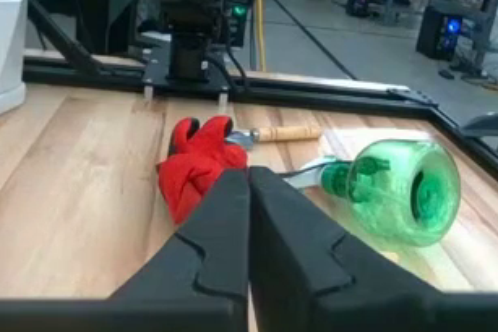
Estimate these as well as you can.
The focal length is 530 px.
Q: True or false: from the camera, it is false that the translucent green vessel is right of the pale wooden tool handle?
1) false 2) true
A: 1
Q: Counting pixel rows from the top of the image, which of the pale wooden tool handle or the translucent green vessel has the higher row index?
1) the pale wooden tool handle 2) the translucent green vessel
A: 2
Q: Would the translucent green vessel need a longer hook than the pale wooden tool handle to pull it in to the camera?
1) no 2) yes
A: 1
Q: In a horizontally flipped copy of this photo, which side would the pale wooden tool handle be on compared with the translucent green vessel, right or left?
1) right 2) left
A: 1
